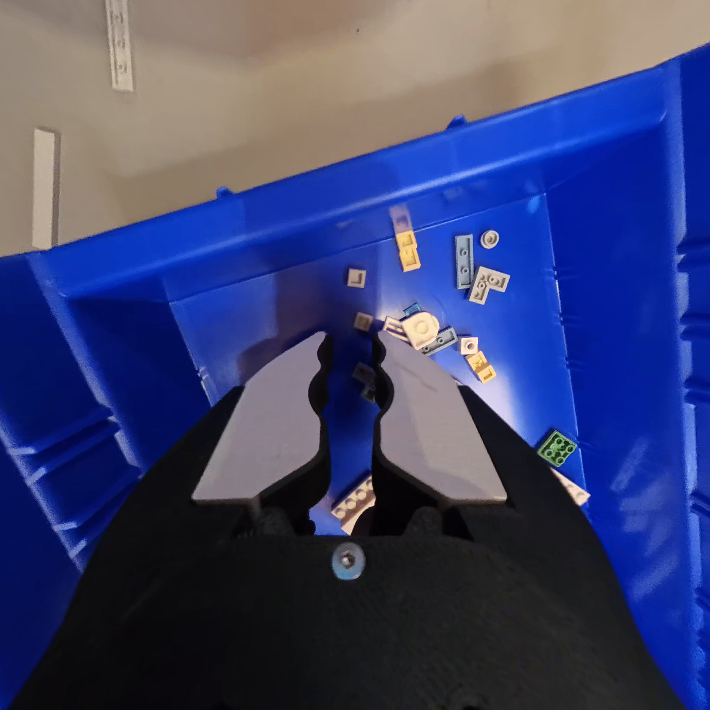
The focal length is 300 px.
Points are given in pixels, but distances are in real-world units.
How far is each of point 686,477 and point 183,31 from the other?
0.881 ft

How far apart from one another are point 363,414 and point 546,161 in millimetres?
126

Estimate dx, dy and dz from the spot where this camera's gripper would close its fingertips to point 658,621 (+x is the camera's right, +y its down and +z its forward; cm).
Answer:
(15.2, 14.1, 0.4)

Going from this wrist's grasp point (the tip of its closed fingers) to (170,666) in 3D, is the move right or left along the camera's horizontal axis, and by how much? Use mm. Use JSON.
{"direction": "left", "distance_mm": 23}

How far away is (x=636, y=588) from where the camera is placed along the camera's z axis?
0.157m

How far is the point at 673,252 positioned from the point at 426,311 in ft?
0.280

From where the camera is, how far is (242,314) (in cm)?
14.5

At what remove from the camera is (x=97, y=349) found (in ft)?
0.339

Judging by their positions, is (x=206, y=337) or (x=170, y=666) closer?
(x=170, y=666)

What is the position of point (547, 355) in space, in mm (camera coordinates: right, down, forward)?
(100, 0, 154)

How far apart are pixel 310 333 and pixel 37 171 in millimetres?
137

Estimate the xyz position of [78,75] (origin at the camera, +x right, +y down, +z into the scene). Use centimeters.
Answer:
(-11.5, -11.6, 12.4)

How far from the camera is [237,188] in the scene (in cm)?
13.5

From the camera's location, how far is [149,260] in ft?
0.301

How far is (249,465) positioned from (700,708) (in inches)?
9.35

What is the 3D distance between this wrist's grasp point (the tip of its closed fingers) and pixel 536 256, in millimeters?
97

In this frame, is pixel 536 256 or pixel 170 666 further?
pixel 536 256

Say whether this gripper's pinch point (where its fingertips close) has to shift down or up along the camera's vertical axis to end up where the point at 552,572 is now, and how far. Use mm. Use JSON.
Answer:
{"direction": "down", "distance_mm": 46}

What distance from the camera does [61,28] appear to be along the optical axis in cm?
12.0

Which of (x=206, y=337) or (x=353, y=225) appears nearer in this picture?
(x=353, y=225)

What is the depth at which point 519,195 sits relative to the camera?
0.130 m

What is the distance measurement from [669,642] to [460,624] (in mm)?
198

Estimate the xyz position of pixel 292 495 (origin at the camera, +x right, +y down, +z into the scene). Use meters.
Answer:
(-0.014, 0.032, 0.069)

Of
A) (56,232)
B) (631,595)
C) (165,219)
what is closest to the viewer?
(165,219)

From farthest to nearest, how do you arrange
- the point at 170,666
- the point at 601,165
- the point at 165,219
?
the point at 601,165 → the point at 165,219 → the point at 170,666

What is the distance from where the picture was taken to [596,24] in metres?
0.126

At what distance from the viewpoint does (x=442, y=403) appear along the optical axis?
8.8 cm
